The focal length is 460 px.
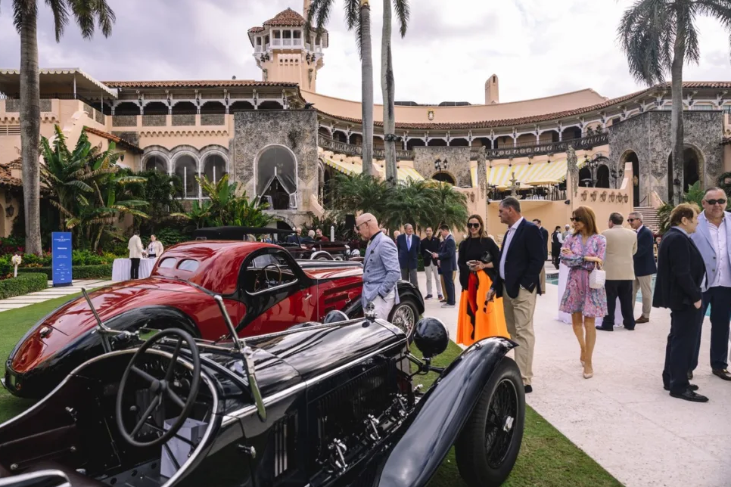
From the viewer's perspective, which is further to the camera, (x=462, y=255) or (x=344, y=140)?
(x=344, y=140)

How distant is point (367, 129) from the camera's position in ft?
57.6

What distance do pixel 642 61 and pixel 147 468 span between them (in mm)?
28238

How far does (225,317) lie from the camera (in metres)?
2.10

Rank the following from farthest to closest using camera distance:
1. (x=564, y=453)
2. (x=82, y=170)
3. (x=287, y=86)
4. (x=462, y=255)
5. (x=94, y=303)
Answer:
1. (x=287, y=86)
2. (x=82, y=170)
3. (x=462, y=255)
4. (x=94, y=303)
5. (x=564, y=453)

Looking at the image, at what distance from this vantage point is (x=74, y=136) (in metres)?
21.5

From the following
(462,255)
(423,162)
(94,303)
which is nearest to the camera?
(94,303)

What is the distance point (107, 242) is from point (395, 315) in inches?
721

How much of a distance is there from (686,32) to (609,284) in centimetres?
2194

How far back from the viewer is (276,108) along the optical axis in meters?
31.1

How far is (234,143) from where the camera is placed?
26387mm

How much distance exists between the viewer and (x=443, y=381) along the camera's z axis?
121 inches

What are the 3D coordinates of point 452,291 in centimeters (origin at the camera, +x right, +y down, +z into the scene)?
(191, 106, 1026)

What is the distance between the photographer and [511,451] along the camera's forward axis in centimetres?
327

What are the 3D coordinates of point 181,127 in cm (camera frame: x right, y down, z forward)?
(-1060, -671, 2657)

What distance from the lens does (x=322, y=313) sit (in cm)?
635

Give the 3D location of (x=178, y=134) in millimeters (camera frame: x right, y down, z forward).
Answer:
(-10814, -6317, 26570)

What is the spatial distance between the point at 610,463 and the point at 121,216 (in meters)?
24.8

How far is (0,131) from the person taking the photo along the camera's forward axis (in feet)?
74.1

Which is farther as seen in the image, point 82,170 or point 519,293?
point 82,170

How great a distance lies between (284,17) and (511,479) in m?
42.5

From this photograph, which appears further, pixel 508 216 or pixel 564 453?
pixel 508 216

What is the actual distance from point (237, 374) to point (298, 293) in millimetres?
3782
